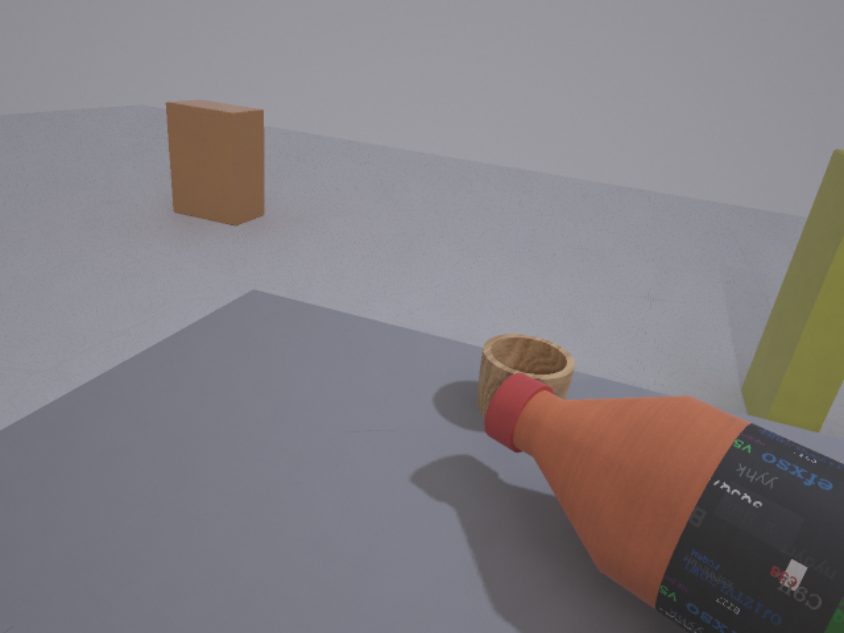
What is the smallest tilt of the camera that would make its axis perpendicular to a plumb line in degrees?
25°
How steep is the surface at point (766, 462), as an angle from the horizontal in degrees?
14°
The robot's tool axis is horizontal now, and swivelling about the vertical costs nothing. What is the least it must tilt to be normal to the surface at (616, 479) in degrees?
25°
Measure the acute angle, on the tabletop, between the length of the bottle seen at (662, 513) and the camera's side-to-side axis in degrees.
44°
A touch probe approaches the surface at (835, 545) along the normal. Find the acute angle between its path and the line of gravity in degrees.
37°
